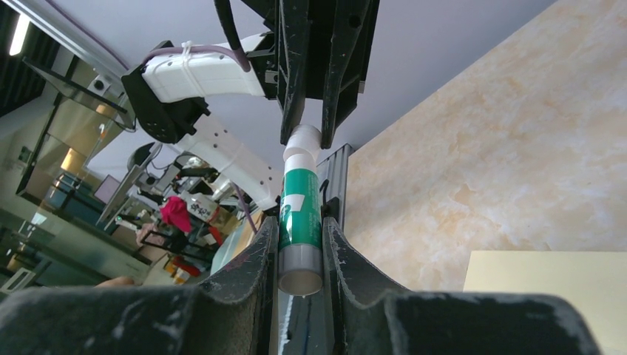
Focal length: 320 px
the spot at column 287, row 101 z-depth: 19.2 centimetres
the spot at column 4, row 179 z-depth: 419.7 centimetres
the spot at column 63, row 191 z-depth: 431.2 centimetres
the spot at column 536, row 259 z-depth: 32.9 centimetres
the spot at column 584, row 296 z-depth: 27.9 centimetres
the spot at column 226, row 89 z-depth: 39.8 centimetres
